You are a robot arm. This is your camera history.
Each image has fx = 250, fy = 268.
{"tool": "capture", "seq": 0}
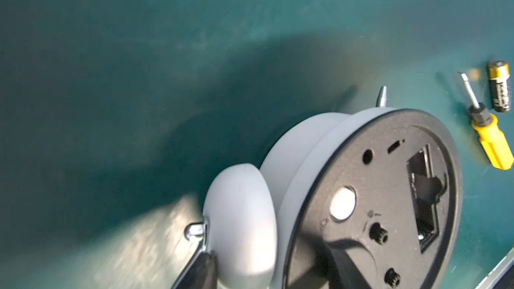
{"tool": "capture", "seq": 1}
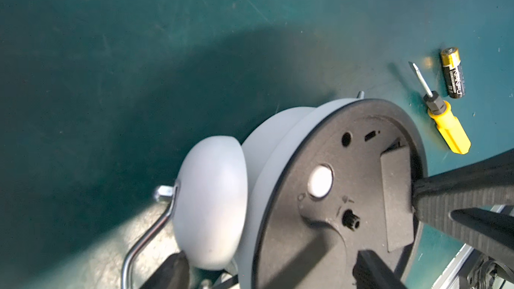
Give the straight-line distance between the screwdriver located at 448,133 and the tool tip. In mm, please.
229 millimetres
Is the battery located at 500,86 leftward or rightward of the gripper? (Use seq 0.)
Right
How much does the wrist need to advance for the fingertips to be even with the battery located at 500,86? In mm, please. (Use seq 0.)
158 millimetres
